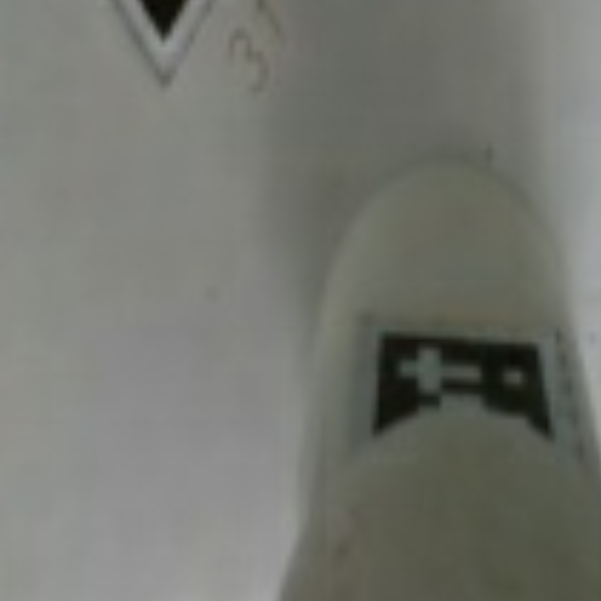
The z-distance from the camera to the point at (334,157) is 0.144 meters.
The difference in camera distance, the point at (523,31) minus the point at (392,386), is 0.040 meters.
The range from the camera to the point at (552,151) is 0.140 meters.
Measured from the camera, the closer of the point at (397,529) and the point at (8,71) is the point at (397,529).
The distance from the camera to the point at (369,523) is 0.085 meters.
The straight-line distance between the point at (334,157) and the point at (523,31) is 0.031 meters.
